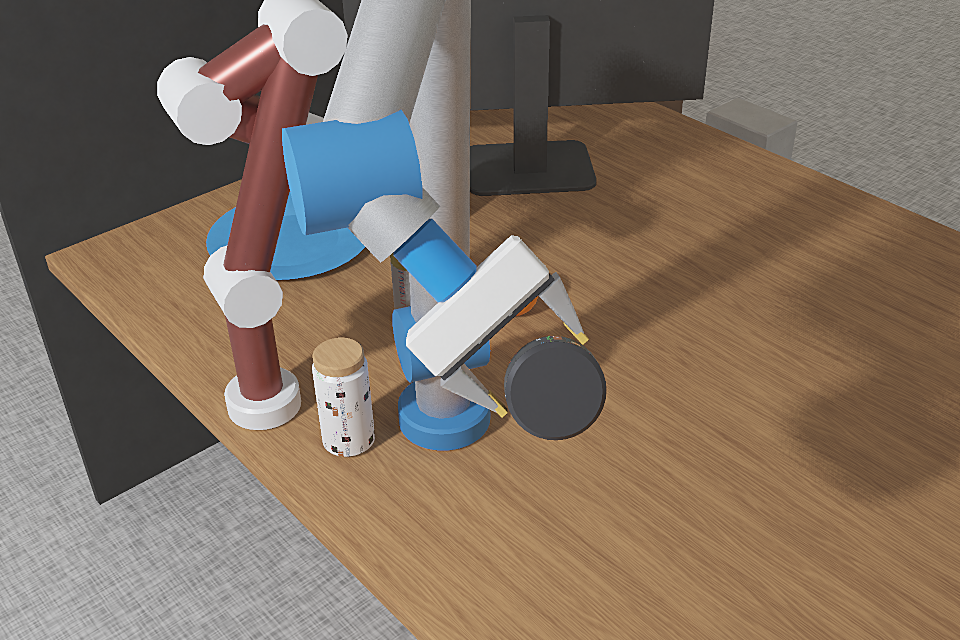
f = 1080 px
Prompt: Camera-to-can near (554, 388) range (m)?
Response: Measured from the camera, the can near (554, 388) is 0.90 metres away.

Prompt: Find the depth of the monitor near (571, 70). I need it in m.
Response: The picture puts the monitor near (571, 70) at a depth of 1.78 metres.

Prompt: What distance separates the jar near (343, 396) from the camera (m)?
Response: The jar near (343, 396) lies at roughly 1.26 metres from the camera.

Prompt: the depth at the spot at pixel (798, 170) (m)?
Response: Seen from the camera, the spot at pixel (798, 170) lies at a depth of 1.87 metres.

